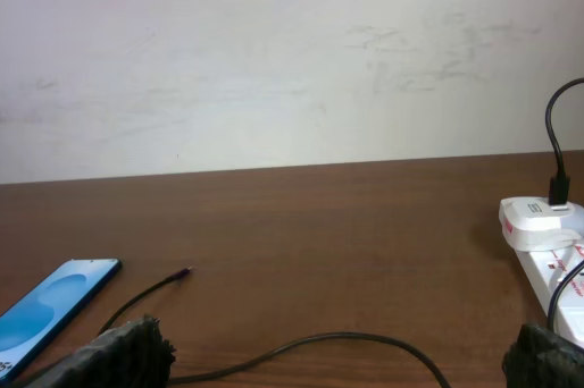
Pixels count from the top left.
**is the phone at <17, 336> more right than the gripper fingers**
Nope

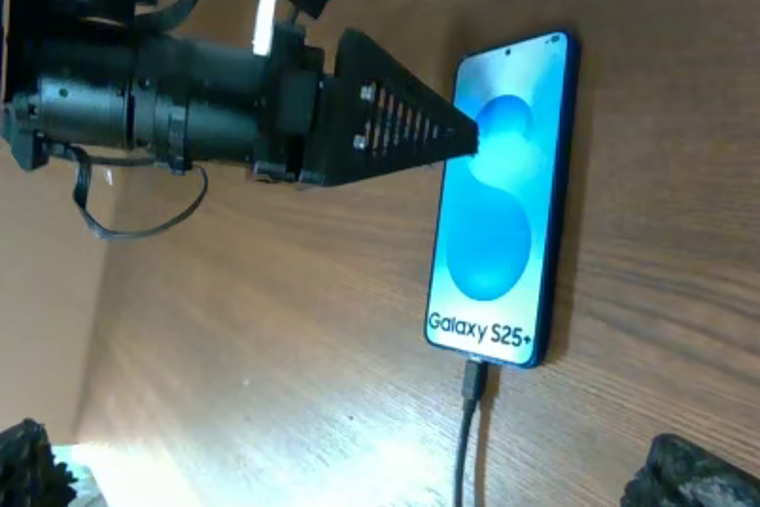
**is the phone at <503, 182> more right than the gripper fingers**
Yep

